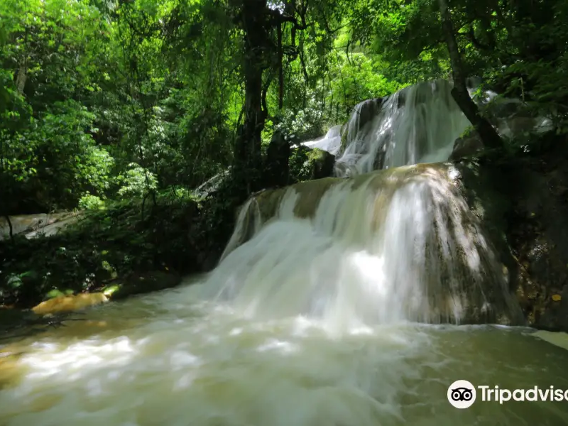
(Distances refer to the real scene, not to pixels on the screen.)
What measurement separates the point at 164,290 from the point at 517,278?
5011 millimetres

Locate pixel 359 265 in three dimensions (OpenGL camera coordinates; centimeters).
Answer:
(94, -65, -404)

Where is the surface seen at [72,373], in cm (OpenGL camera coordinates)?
(-158, -120, -247)

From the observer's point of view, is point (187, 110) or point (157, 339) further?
point (187, 110)

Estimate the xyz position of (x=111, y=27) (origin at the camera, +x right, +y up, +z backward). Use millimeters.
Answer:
(-3851, 4160, -7368)

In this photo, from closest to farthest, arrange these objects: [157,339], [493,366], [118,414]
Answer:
1. [118,414]
2. [493,366]
3. [157,339]

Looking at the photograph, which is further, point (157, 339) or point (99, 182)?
point (99, 182)

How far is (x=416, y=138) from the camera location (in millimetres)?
8134

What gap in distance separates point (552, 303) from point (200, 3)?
7.55 metres

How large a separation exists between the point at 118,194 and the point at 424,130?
891 cm

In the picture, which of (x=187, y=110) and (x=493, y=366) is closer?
(x=493, y=366)

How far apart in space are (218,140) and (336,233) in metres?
4.45

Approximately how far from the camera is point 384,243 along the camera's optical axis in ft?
13.4

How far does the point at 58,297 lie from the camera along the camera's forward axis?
453 cm

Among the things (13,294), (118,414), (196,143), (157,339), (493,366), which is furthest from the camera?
(196,143)

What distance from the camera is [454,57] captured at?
447cm

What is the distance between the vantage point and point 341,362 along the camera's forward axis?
258 cm

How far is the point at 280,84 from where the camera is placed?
6.86 m

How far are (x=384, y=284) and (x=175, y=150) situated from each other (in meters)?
7.93

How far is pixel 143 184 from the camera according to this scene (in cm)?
943

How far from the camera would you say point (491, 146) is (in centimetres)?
433

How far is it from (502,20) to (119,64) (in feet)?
25.5

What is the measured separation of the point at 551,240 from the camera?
11.4 feet
